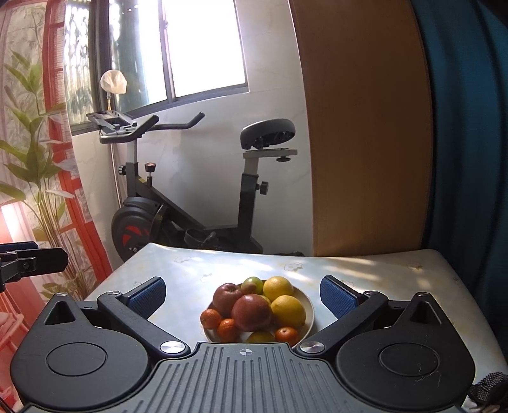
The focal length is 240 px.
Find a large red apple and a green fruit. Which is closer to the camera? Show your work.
Large red apple: at (252, 312), depth ~ 33.0 cm
Green fruit: at (256, 281), depth ~ 44.5 cm
Comparison: 33.0 < 44.5
Closer: large red apple
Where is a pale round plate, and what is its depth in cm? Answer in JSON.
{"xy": [309, 310], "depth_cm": 38.4}
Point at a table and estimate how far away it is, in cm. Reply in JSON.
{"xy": [381, 280], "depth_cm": 44.1}
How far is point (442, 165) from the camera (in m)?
0.40
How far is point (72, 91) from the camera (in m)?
1.08
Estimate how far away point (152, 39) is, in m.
1.10
